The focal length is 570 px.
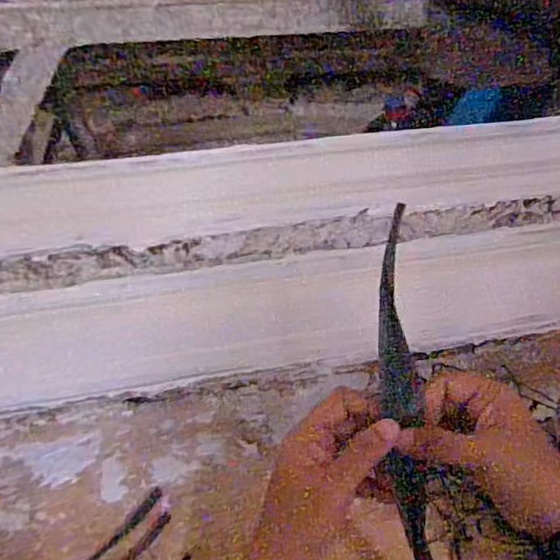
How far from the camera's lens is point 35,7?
1.482 metres

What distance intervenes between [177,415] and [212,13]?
1.190m

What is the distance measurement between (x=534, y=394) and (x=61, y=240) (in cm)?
49.9

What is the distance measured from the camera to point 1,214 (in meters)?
0.658

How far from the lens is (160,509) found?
0.477 meters

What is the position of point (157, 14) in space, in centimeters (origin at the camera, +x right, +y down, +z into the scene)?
(-26.4, -63.1, 145.9)

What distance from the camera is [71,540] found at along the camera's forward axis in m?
0.479

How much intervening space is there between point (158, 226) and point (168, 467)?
10.17 inches

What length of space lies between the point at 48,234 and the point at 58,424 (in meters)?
0.207

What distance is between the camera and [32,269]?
0.680 m

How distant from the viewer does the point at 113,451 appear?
524mm

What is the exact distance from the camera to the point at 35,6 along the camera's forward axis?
4.854 ft

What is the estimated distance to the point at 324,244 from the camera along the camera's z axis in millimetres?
646

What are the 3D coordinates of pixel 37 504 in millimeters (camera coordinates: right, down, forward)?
(-179, 178, 506)

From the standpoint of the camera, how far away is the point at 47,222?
656 mm

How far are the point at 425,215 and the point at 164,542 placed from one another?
410 mm

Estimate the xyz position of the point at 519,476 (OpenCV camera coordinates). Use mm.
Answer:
(193, 158, 422)
